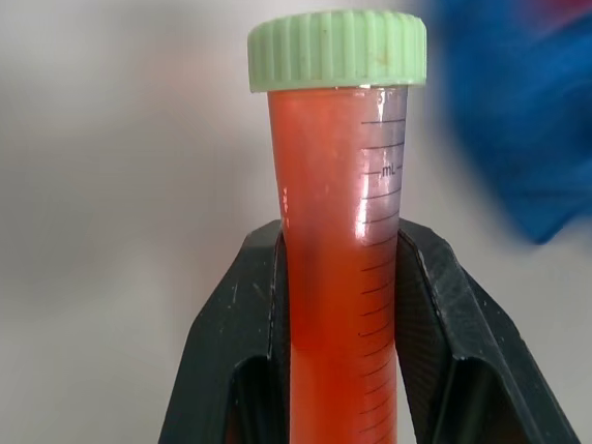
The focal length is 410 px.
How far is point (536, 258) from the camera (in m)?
0.17
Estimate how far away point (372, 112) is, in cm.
7.1
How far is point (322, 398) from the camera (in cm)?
8.7
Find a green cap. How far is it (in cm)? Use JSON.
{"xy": [333, 48], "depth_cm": 6.6}
